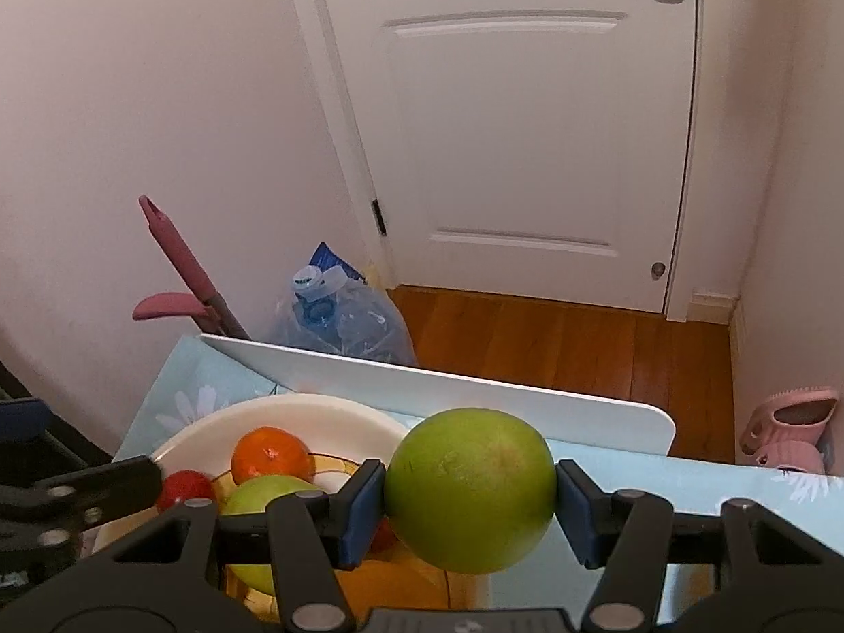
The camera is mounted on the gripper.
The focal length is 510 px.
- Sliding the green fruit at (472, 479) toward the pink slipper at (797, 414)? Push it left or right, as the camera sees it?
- Right.
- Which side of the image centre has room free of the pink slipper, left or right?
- Left.
